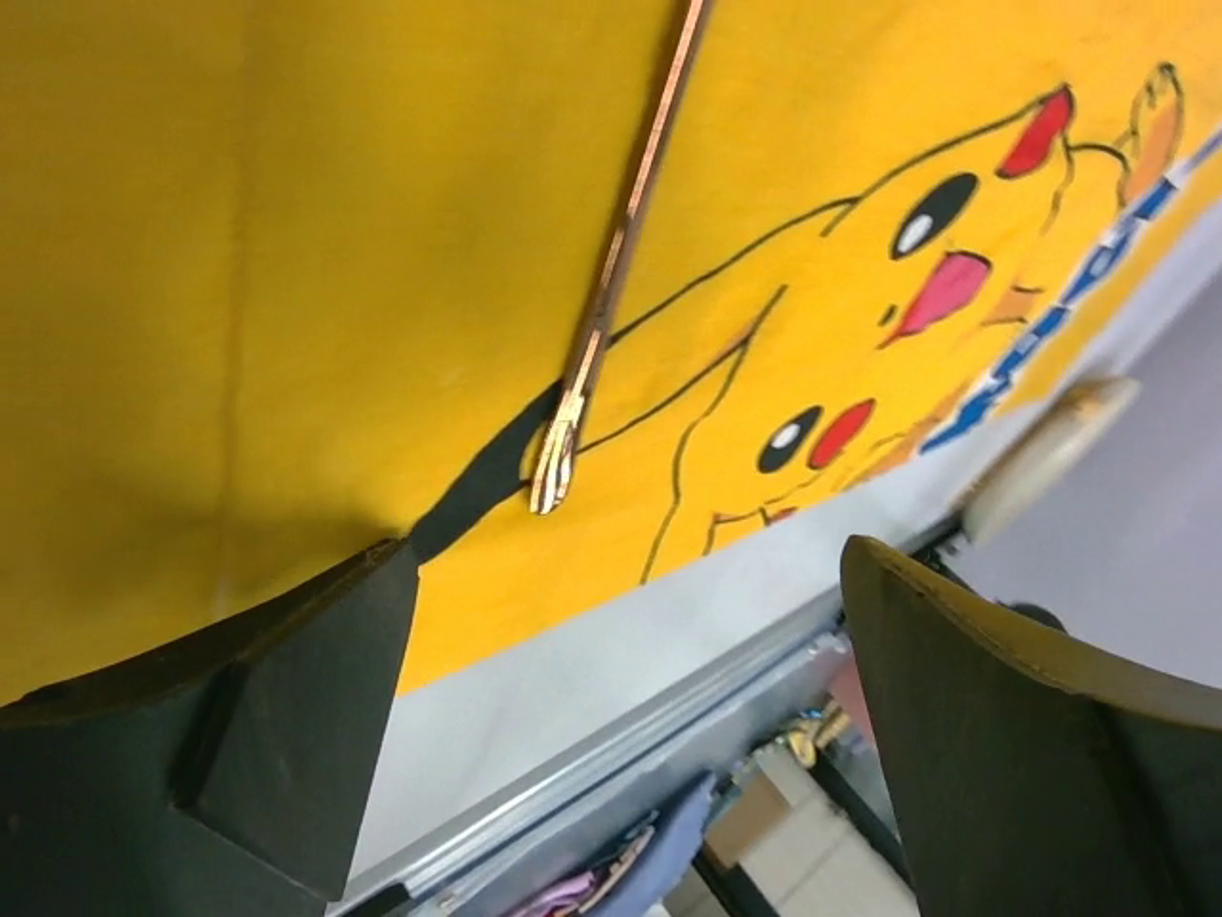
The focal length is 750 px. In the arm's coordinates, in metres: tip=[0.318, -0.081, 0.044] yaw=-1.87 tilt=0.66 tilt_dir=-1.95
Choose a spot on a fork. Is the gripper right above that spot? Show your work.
Fork: pixel (617, 287)
Where the gripper would land: (543, 463)
Gap right in the picture ~ 0.020 m
Gap up in the picture ~ 0.041 m
Picture right, in the arm's axes = (cos(yaw), sin(yaw)) = (cos(-1.87), sin(-1.87)) = (-0.295, -0.956)
Picture up, in the arm's axes = (-sin(yaw), cos(yaw)) = (0.956, -0.295)
Move = gap right * picture right + gap up * picture up = 0.020 * (-0.295, -0.956) + 0.041 * (0.956, -0.295) = (0.033, -0.031) m
Target = tip + move = (0.318, -0.081) + (0.033, -0.031) = (0.351, -0.112) m
Length of the move = sqrt(0.033**2 + (-0.031)**2) = 0.045 m
Lined up (within 0.02 m)? 0.045 >= 0.02, so no
